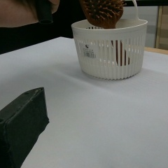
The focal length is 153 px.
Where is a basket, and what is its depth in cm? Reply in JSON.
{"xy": [110, 52], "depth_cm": 27.7}
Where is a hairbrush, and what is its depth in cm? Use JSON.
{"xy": [101, 12], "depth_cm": 29.4}
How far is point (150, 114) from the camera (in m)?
0.216
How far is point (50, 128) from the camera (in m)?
0.207
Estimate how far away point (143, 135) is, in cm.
18.5
